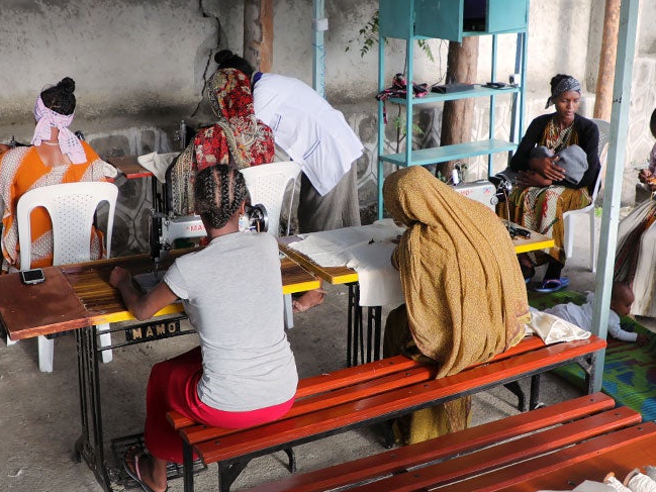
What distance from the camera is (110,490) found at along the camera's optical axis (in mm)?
3757

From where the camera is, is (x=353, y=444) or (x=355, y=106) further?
(x=355, y=106)

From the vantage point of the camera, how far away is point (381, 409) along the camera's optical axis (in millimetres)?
3424

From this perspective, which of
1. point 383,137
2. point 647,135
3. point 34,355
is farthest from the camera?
point 647,135

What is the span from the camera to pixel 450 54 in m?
7.46

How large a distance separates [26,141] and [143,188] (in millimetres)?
843

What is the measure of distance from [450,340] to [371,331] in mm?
809

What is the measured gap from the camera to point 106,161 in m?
6.06

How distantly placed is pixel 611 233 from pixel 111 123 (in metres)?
3.81

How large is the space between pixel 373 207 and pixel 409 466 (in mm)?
4915

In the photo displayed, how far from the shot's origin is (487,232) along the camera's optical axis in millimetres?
3614

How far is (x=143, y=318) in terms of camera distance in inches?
137

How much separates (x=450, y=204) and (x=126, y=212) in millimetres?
3710

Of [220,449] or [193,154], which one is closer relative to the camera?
[220,449]

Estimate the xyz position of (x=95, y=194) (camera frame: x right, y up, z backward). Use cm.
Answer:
(-117, 26, -489)

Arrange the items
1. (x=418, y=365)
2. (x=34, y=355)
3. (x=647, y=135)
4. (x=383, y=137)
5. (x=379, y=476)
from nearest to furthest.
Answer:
(x=379, y=476) → (x=418, y=365) → (x=34, y=355) → (x=383, y=137) → (x=647, y=135)

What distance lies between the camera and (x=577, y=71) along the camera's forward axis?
8.87m

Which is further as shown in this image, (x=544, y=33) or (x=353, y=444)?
(x=544, y=33)

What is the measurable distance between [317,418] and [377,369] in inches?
17.3

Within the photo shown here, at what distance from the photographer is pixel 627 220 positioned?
5.39 meters

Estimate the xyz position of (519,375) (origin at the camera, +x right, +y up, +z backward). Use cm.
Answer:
(77, -52, -374)

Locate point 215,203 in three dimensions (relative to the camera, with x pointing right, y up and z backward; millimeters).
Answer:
(-366, 140, -3131)

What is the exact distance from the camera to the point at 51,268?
13.2 ft
